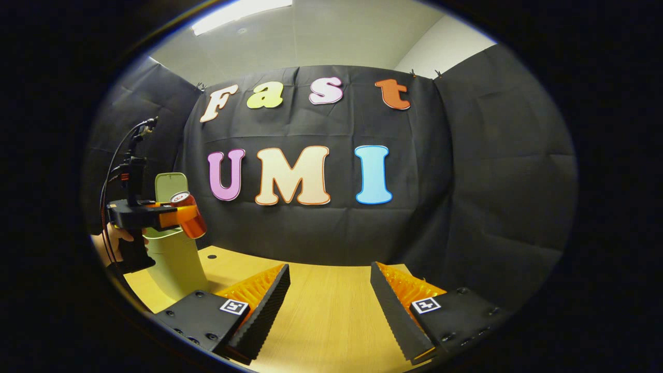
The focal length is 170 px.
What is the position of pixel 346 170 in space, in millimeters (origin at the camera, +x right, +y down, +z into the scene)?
(68, -107, 755)

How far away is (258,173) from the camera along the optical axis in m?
0.768

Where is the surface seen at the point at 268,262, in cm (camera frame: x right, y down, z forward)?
(-31.8, 41.1, 71.3)

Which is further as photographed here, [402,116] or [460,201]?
[402,116]

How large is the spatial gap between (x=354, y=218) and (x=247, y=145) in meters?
0.701

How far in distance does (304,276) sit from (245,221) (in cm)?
43.5

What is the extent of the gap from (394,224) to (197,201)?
1148 millimetres

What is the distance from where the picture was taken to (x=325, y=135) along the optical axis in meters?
0.770

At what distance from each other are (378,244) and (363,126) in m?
0.666

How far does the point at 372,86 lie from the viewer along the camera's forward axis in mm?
767

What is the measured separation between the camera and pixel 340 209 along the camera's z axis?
749mm

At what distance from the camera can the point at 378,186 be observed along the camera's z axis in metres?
0.741

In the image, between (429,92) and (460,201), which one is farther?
(429,92)

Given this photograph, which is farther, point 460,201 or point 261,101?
point 261,101

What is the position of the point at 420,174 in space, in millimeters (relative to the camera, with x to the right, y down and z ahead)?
(439, -90, 728)

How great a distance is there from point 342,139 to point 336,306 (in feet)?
2.614

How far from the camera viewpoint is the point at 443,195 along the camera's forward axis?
0.729 metres

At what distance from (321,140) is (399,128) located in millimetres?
410

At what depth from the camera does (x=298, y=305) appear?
0.411m

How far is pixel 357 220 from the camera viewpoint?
742 millimetres

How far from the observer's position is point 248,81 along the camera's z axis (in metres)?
0.782
